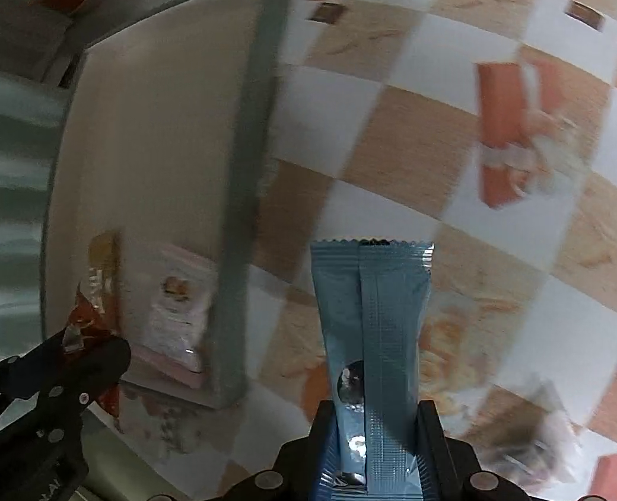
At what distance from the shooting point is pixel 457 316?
0.198 metres

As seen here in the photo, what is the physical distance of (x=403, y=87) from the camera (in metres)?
0.232

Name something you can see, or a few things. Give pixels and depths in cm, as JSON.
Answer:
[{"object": "box", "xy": [250, 197], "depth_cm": 26.4}, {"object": "light blue snack packet", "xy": [374, 351], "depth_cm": 9.8}]

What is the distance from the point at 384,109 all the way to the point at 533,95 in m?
0.102

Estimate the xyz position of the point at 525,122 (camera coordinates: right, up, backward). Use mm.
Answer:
(132, 88, -193)

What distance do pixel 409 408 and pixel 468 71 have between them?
0.730 feet

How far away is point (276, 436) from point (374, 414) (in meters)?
0.176

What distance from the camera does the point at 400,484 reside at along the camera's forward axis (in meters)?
0.096

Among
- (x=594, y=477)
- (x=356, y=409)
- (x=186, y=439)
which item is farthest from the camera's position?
(x=186, y=439)

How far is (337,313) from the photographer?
0.102 meters

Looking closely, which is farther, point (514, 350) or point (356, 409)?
point (514, 350)

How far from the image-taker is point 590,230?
169 millimetres

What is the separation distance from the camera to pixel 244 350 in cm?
25.8

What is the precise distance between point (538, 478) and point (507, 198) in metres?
0.179

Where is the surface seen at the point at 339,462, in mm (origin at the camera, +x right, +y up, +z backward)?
(8, -65, -99)

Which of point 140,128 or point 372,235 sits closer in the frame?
point 372,235

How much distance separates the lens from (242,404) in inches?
10.14

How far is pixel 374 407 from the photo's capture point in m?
0.097
